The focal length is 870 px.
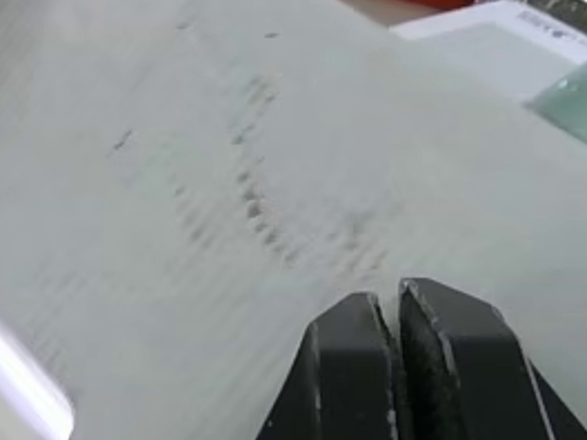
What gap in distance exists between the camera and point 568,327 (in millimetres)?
102

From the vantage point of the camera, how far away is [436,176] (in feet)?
0.38

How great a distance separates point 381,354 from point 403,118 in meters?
0.05

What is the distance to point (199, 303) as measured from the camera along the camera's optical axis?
0.12 metres

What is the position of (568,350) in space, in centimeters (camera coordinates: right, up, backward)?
(3.2, -1.5, -10.1)

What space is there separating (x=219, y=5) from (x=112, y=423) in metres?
0.07

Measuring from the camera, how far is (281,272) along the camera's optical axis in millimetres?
118

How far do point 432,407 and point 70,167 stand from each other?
8.0cm

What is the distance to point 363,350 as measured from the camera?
0.260 feet

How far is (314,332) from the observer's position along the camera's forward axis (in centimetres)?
8.4

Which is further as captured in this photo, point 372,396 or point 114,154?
point 114,154

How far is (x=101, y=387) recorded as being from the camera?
11.8 cm

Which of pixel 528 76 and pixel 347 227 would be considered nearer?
pixel 347 227

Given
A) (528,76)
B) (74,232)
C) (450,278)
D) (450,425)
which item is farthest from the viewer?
(528,76)

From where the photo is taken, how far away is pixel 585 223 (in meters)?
0.11

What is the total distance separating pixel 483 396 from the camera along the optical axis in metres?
0.07

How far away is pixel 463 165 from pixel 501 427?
5.4cm

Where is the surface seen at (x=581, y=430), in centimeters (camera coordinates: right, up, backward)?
(2.4, -1.8, -7.3)

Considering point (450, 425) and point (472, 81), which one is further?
point (472, 81)

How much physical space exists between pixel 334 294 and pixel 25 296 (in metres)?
0.05

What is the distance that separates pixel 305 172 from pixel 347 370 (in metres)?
0.05

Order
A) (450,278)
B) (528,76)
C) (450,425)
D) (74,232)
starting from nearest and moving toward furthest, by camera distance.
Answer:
(450,425)
(450,278)
(74,232)
(528,76)

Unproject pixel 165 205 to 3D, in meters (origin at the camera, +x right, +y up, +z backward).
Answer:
(-0.019, 0.002, -0.128)
